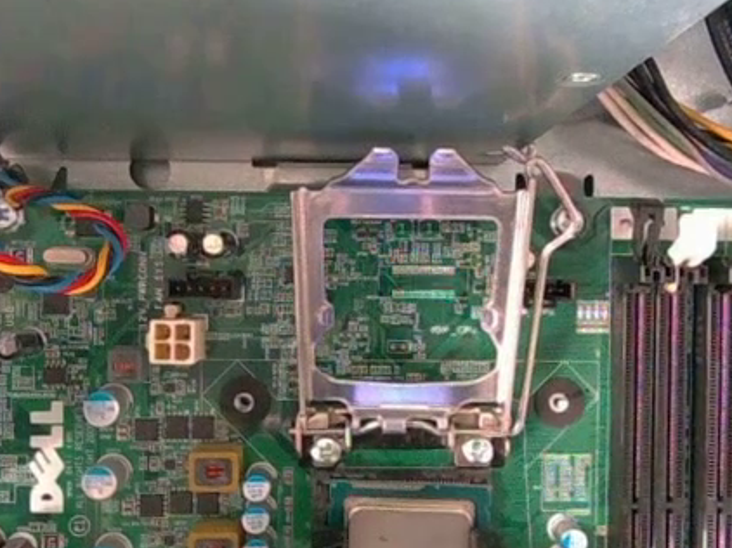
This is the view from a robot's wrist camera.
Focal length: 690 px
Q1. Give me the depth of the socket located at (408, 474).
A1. 15.9 centimeters from the camera.

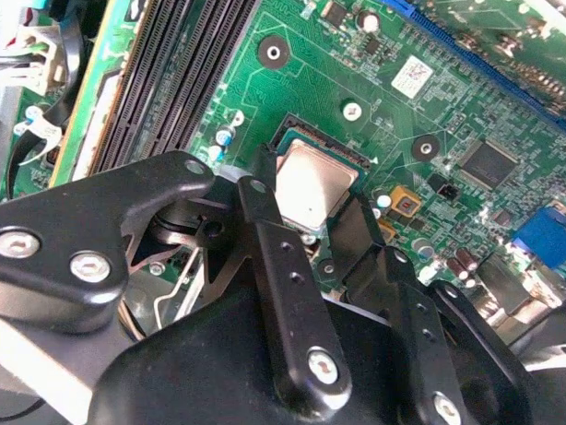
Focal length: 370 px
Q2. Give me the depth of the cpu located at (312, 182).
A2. 14.8 centimeters from the camera.

